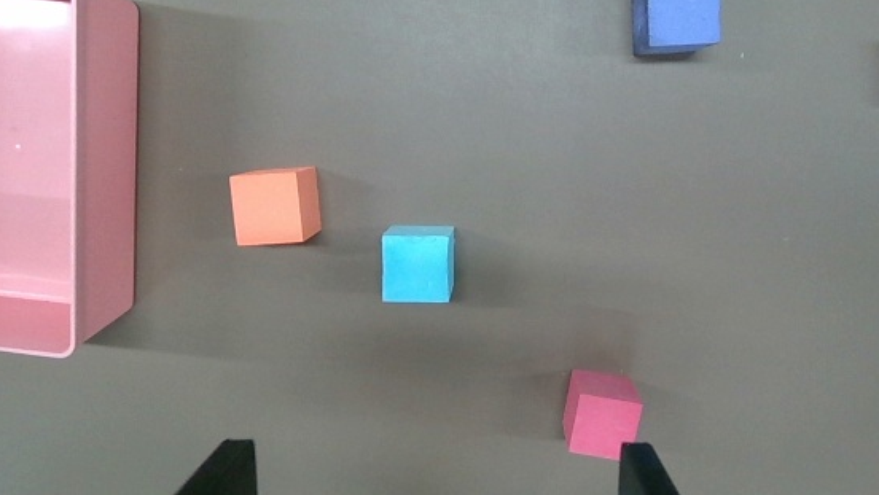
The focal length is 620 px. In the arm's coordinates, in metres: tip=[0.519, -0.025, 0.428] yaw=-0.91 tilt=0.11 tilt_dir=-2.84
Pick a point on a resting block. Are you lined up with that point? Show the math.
Resting block: at (604, 411)
Spot straight below the gripper: (486, 202)
Gap right in the picture ≈ 0.106 m
Gap up in the picture ≈ -0.181 m
Picture right, in the arm's axes = (cos(yaw), sin(yaw)) = (cos(-0.91), sin(-0.91)) = (0.614, -0.790)
Picture up, in the arm's axes = (-sin(yaw), cos(yaw)) = (0.790, 0.614)
Move = gap right × picture right + gap up × picture up = 0.106 × (0.614, -0.790) + (-0.181) × (0.790, 0.614) = (-0.078, -0.195) m
New position = tip + move = (0.519, -0.025) + (-0.078, -0.195) = (0.441, -0.220) m
Distance to move = √((-0.078)² + (-0.195)²) = 0.210 m
Lined up (within 0.02 m)? 0.210 ≥ 0.02, so no
